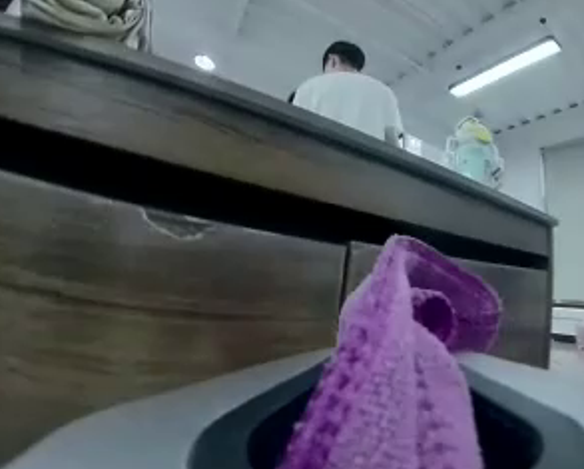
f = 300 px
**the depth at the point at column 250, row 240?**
0.21 m

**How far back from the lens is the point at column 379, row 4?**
2.09 m

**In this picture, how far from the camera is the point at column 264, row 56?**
3.07 m

